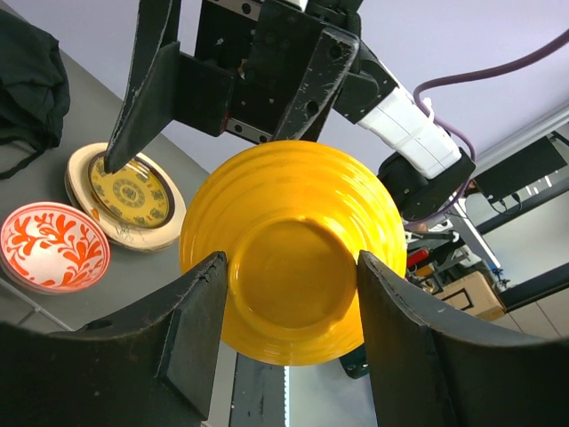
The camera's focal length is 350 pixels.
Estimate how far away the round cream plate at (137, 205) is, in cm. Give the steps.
True span ≈ 19.7 cm
Edges: (78, 149), (175, 240)
Span in the image = sqrt((175 - 78)^2 + (240 - 149)^2) = 133 px
Distance from the camera = focal length * true span / span in the image = 350 * 19.7 / 133 = 51.8 cm
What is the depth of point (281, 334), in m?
0.16
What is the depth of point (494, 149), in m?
0.85
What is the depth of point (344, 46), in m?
0.19
